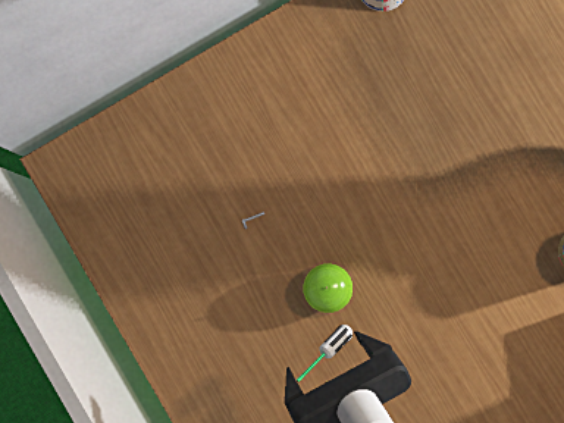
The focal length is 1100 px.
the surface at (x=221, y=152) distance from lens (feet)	6
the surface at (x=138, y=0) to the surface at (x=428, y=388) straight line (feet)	2
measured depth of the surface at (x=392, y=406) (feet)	5
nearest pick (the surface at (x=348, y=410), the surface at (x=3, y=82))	surface at (x=348, y=410)
